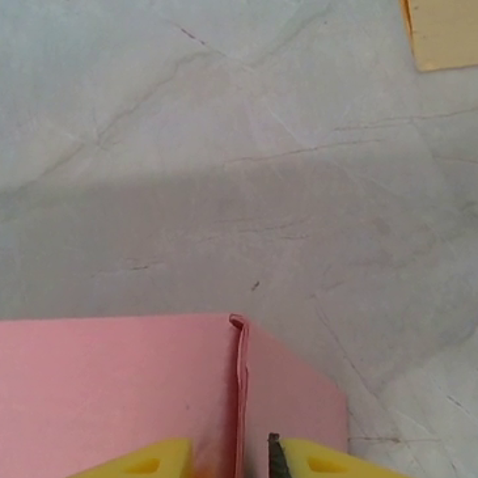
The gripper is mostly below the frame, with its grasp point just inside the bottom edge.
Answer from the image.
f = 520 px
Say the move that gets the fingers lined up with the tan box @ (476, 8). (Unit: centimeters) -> right: 7.6; up: 7.6
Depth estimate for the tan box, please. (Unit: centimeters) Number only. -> 16.1
